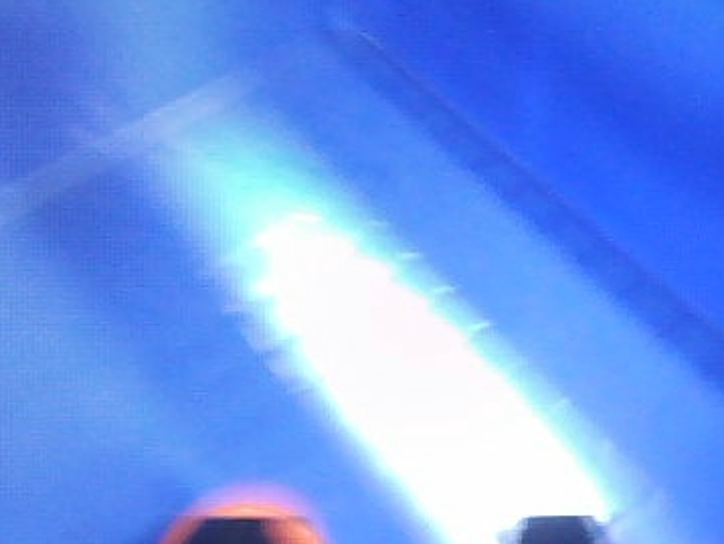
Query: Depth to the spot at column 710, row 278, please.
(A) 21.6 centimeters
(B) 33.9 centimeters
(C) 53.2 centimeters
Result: B
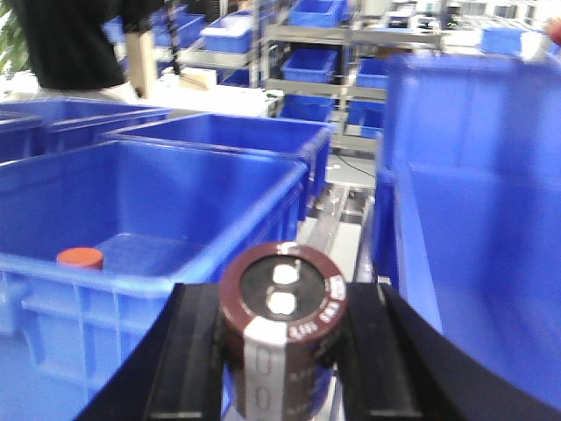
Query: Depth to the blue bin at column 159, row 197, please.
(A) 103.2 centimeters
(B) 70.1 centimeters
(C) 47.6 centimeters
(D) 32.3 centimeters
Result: B
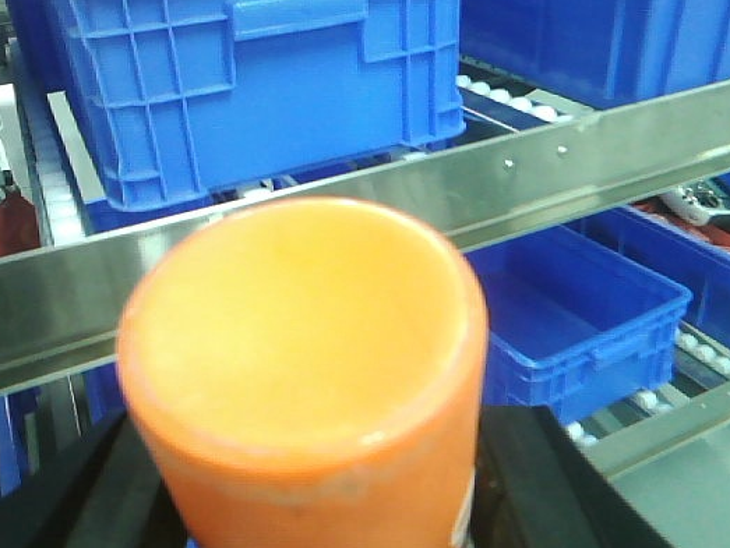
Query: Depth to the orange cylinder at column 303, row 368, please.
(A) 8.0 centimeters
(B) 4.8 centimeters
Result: A
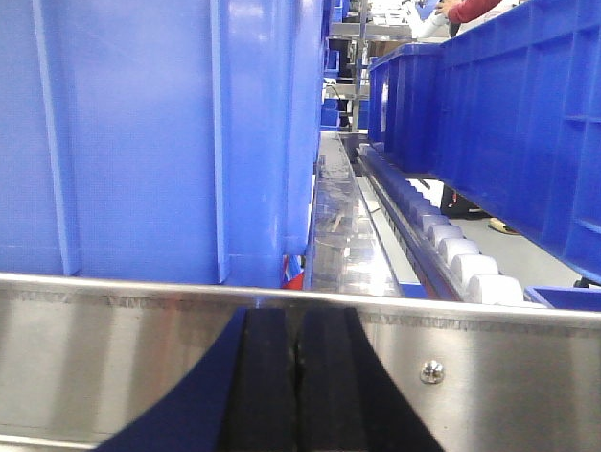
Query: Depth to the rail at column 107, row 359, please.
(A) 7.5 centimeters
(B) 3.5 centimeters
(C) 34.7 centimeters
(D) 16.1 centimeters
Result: D
